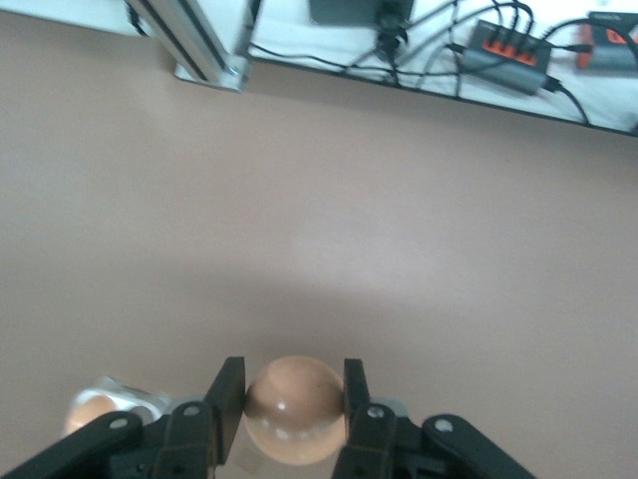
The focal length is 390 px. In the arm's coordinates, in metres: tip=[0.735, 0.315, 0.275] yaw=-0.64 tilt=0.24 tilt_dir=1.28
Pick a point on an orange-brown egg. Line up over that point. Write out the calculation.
Orange-brown egg: at (295, 410)
Where the gripper would land: (296, 381)
Offset right in the image ≈ 0.003 m
Offset up in the image ≈ -0.007 m
Image right, in the arm's axes = (cos(yaw), sin(yaw)) = (cos(-0.64), sin(-0.64)) = (0.802, -0.597)
Image up, in the arm's axes = (-sin(yaw), cos(yaw)) = (0.597, 0.802)
Move = offset right × image right + offset up × image up = 0.003 × (0.802, -0.597) + (-0.007) × (0.597, 0.802) = (-0.002, -0.007) m
Goal = tip + move = (0.735, 0.315) + (-0.002, -0.007) = (0.733, 0.308) m
Length of the move = √((-0.002)² + (-0.007)²) = 0.007 m
Already lined up (within 0.02 m)? 0.007 < 0.02, so yes
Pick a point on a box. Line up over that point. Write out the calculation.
Box: at (99, 404)
Where the gripper would land: (296, 381)
Offset right in the image ≈ -0.244 m
Offset up in the image ≈ -0.084 m
Image right, in the arm's axes = (cos(yaw), sin(yaw)) = (cos(-0.64), sin(-0.64)) = (0.802, -0.597)
Image up, in the arm's axes = (-sin(yaw), cos(yaw)) = (0.597, 0.802)
Move = offset right × image right + offset up × image up = -0.244 × (0.802, -0.597) + (-0.084) × (0.597, 0.802) = (-0.246, 0.078) m
Goal = tip + move = (0.735, 0.315) + (-0.246, 0.078) = (0.489, 0.393) m
Length of the move = √((-0.246)² + 0.078²) = 0.258 m
Already lined up (within 0.02 m)? 0.258 ≥ 0.02, so no
